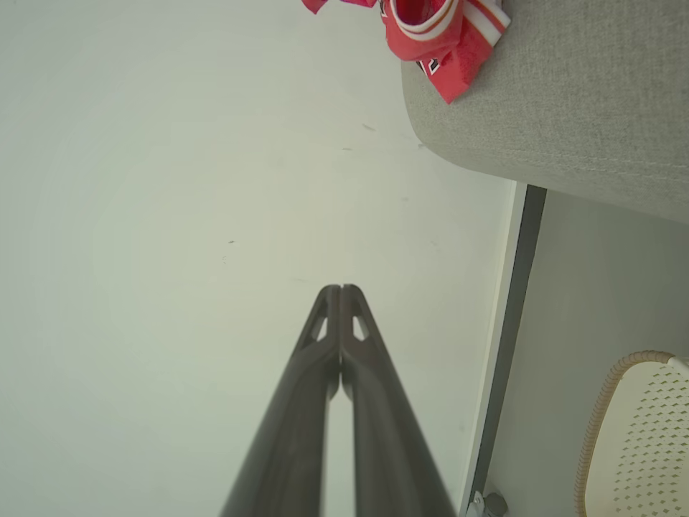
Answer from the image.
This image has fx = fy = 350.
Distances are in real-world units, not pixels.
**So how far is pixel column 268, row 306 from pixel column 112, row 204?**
0.311 metres

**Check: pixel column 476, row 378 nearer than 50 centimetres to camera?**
no

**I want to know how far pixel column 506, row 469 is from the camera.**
0.868 metres

